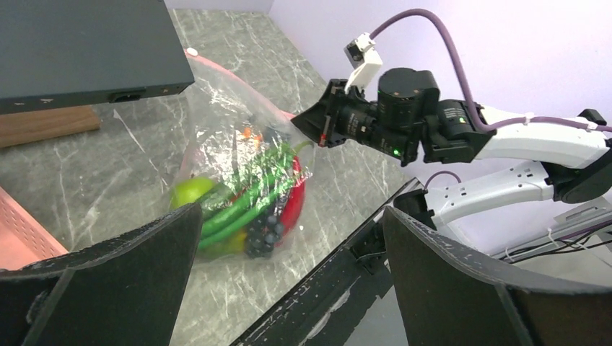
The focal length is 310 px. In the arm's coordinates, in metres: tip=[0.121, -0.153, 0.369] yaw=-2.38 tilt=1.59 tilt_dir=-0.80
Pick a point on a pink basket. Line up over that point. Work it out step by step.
Pink basket: pixel (28, 245)
Spot straight below the gripper: below the image
Error right in the image: about -0.176 m
Error up in the image: about 0.088 m
Image right, in the arm's axes = (cos(yaw), sin(yaw)) = (cos(-2.38), sin(-2.38)) = (-0.724, -0.690)
Image up, in the arm's axes = (-sin(yaw), cos(yaw)) = (0.690, -0.724)
Move = error right * image right + error up * image up = -0.176 * (-0.724, -0.690) + 0.088 * (0.690, -0.724) = (0.188, 0.058) m
Target = tip + move = (0.121, -0.153) + (0.188, 0.058) = (0.309, -0.095) m
Distance to move = sqrt(0.188^2 + 0.058^2) = 0.197 m
Lined up to begin with (within 0.02 m)? 0.197 >= 0.02, so no
